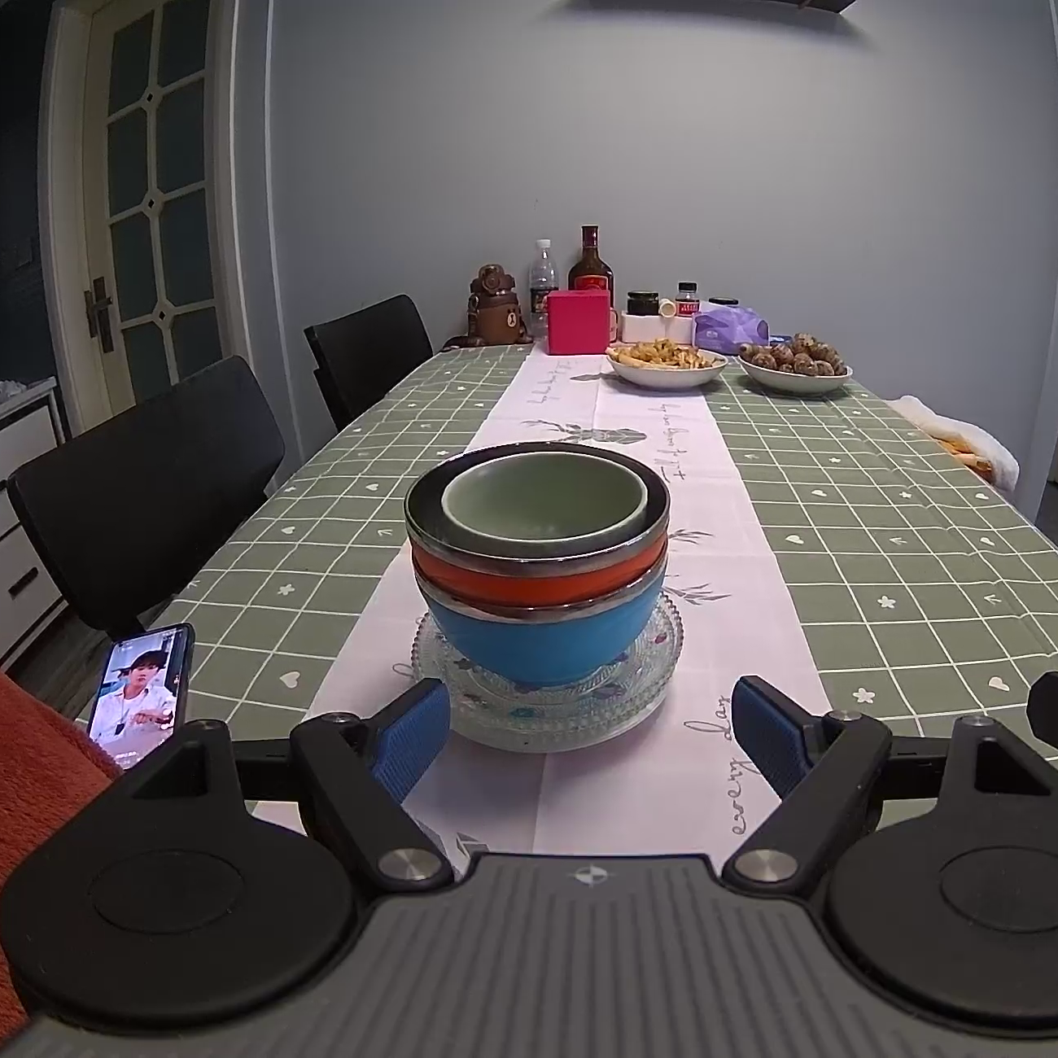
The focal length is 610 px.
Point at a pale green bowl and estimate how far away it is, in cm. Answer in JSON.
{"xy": [526, 504], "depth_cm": 32.0}
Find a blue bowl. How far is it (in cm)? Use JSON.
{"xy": [544, 644], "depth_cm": 27.3}
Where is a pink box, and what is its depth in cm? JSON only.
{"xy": [575, 313], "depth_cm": 109.7}
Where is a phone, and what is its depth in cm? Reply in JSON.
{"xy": [137, 714], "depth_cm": 29.0}
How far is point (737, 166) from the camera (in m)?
1.154
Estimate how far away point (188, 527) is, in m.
0.572
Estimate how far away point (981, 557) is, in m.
0.457
